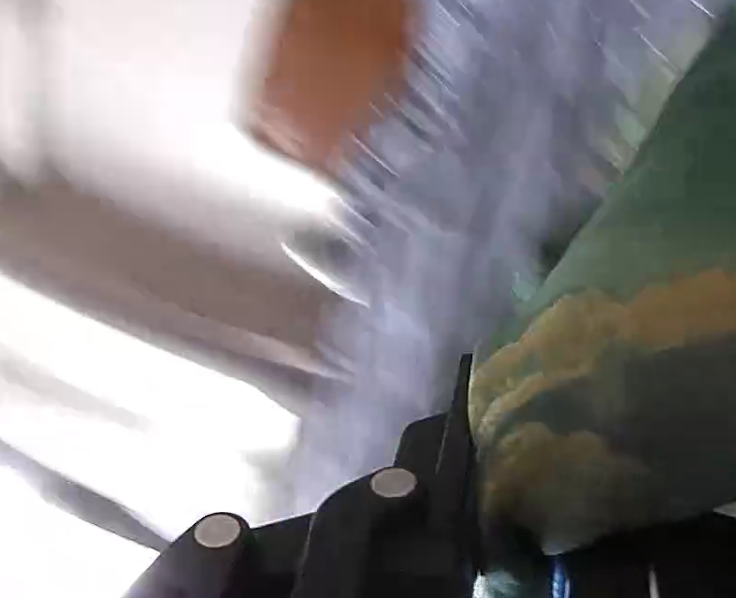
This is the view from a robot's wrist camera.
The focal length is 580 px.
Compute the depth of the spot at (150, 420) in camera coordinates.
A: 457 cm
B: 280 cm
Answer: B
If I'm looking through this camera, how far away is the spot at (610, 23)?
A: 48 cm
B: 33 cm
Answer: A
Okay, how far behind the spot at (382, 169) does the spot at (108, 328) sit?
A: 89 cm
B: 63 cm
Answer: A
Estimate depth: the spot at (153, 415).
A: 274 cm
B: 165 cm
Answer: A
Tell me the distance between the camera and the spot at (10, 256).
A: 117 cm
B: 242 cm
Answer: B
how far away is the spot at (402, 549) from the camera in this shot
A: 14 cm
B: 25 cm
C: 45 cm
D: 8 cm
Answer: D
How far is the spot at (610, 23) away from the spot at (150, 420)?
A: 1060 cm
B: 548 cm
C: 284 cm
Answer: C
